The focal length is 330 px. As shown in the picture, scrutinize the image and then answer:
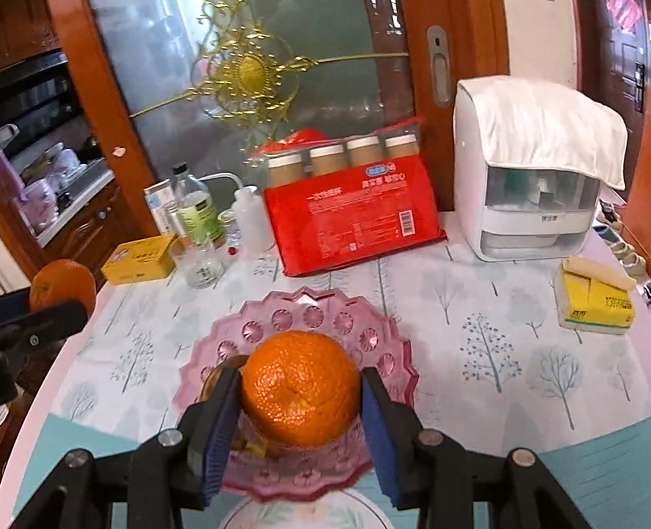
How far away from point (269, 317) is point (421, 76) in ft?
1.64

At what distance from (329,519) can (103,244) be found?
66.18 inches

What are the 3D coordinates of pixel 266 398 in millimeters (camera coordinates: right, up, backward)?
(-19, -44, -100)

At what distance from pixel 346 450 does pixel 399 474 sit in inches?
10.51

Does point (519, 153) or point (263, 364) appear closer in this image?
point (263, 364)

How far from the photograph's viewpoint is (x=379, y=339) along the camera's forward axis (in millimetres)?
379

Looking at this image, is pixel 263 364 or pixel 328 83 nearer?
pixel 263 364

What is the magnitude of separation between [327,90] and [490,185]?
348 mm

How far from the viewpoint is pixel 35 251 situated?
0.93m

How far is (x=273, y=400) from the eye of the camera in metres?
0.10

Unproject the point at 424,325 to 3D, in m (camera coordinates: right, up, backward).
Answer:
(0.142, -0.084, -0.443)

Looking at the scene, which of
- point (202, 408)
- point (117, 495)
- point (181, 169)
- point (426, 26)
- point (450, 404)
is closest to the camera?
point (117, 495)

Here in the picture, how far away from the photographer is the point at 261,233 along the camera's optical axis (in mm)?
622

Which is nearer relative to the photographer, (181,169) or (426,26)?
(426,26)

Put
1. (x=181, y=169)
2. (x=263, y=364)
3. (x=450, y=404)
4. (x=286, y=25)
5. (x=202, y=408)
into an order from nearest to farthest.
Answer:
(x=202, y=408), (x=263, y=364), (x=450, y=404), (x=286, y=25), (x=181, y=169)

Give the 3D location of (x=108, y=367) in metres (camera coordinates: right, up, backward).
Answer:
(-0.380, -0.176, -0.458)

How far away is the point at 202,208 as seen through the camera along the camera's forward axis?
616 millimetres

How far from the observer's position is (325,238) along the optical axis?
1.710 ft

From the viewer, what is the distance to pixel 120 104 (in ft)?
1.82

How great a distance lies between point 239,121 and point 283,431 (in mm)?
644

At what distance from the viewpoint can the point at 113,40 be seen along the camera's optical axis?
1.534 ft

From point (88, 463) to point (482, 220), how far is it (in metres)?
0.52

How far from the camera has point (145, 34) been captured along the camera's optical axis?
0.48 metres
